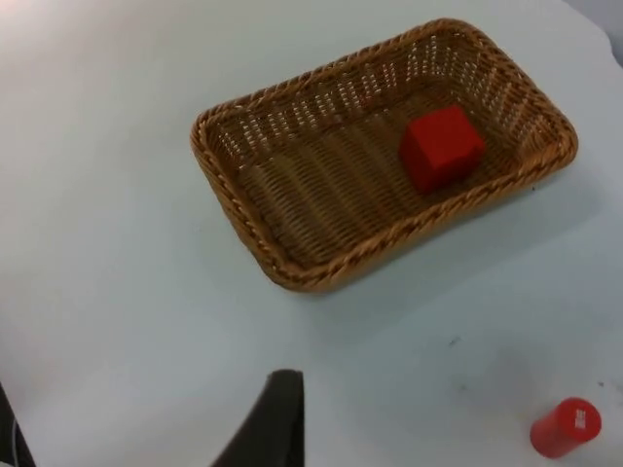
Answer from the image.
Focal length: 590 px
If you push the red block at column 442, row 148 toward the centre of the photo, on which side of it are you, right or left?
(A) right
(B) left
Answer: A
Which would less easily pass through a narrow gap, the red block at column 442, row 148 or the basket at column 297, row 156?
(A) the basket
(B) the red block
Answer: A
